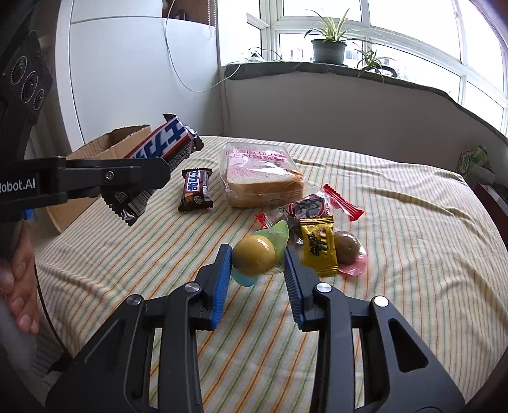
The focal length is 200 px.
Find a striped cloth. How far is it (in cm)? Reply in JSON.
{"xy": [415, 211], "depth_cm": 18.3}
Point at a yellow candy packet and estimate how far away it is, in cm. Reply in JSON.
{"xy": [320, 255], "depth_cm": 13.5}
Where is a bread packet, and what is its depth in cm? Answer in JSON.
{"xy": [258, 175], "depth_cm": 18.9}
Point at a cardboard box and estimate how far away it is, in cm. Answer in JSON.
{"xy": [119, 145], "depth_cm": 25.0}
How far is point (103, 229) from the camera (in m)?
0.178
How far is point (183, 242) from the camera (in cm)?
16.6
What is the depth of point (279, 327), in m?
0.104
